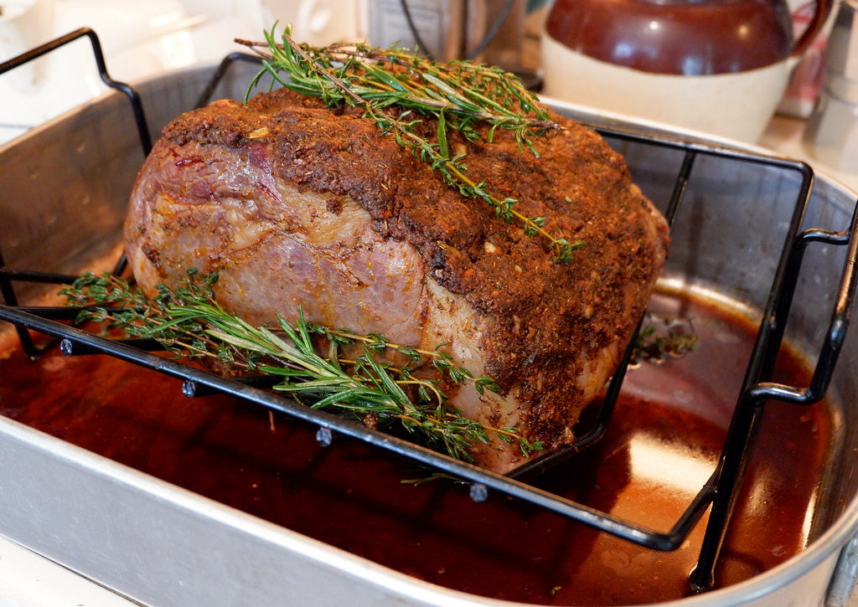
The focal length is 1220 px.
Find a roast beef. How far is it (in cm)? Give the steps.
Location: (408, 244)
Edges: (142, 172), (640, 309)
Size in pixels = √((640 − 142)² + (309 − 172)²) = 517 px
True size ≈ 21.0 cm
Distance = focal length × true size / size in pixels = 1220 × 21.0 / 517 = 49.6 cm
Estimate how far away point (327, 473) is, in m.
0.54
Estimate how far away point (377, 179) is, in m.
0.48
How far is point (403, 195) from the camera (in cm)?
48.2
